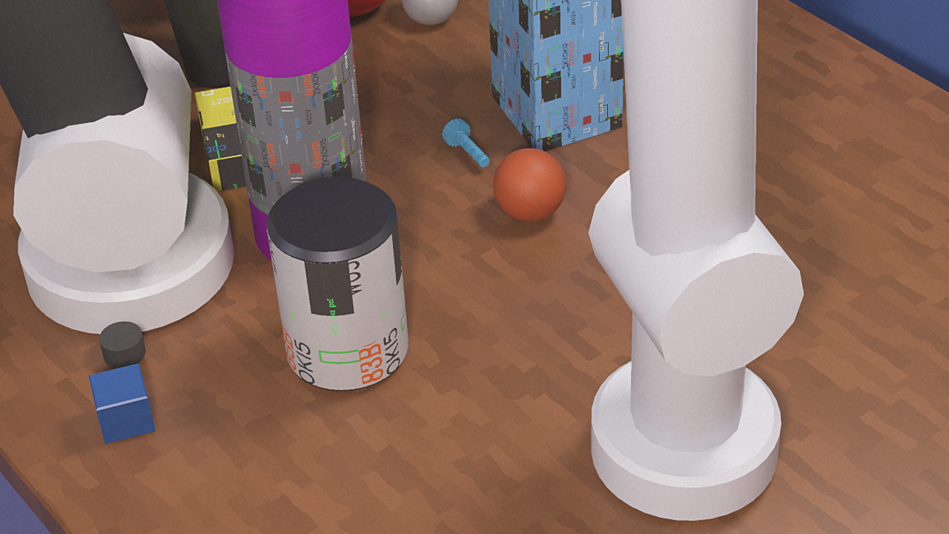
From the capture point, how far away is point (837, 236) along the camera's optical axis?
1178 millimetres

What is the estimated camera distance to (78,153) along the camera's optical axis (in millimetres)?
1052

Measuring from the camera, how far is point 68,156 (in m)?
1.052

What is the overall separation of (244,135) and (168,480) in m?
0.218

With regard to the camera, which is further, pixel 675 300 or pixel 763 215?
pixel 763 215

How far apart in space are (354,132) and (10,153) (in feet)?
0.939

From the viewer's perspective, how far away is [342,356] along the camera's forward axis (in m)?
1.069

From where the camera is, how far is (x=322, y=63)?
1.078 m

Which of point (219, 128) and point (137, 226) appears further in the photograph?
point (219, 128)

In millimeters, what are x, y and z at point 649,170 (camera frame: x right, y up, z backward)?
(83, 46, -877)

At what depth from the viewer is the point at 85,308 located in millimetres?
1120

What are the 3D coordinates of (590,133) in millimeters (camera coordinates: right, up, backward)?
(79, 91, -1261)

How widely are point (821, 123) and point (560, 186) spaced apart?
0.208m

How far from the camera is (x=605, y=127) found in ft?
4.145

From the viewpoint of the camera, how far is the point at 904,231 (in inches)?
46.41

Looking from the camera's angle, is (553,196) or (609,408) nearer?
(609,408)

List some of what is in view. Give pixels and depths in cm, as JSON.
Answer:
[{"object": "block", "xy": [121, 403], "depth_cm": 105.3}, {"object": "bolt", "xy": [460, 137], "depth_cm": 125.0}]

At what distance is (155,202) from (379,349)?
0.516ft
